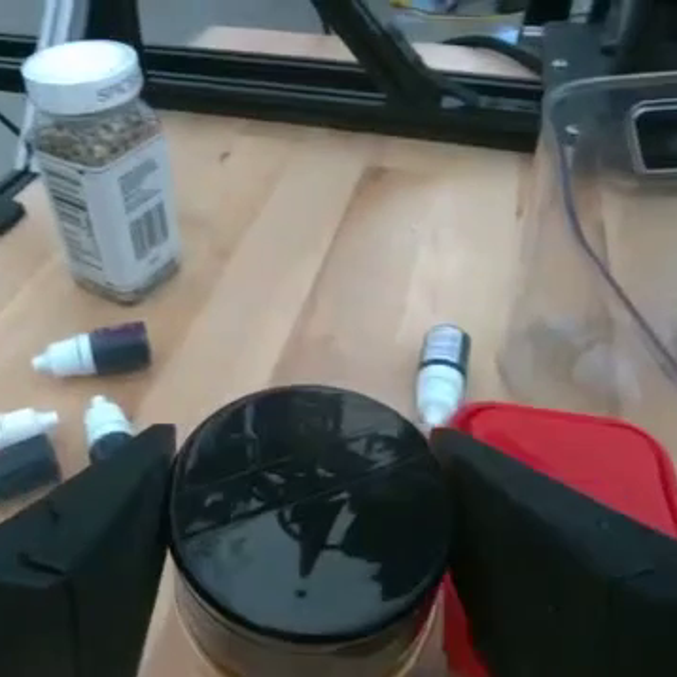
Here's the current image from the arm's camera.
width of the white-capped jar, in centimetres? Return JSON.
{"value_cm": 5.4}

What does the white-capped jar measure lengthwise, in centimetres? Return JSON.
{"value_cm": 11.1}

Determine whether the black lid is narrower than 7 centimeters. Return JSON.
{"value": true}

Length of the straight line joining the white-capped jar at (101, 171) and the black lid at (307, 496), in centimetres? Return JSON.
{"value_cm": 20.1}

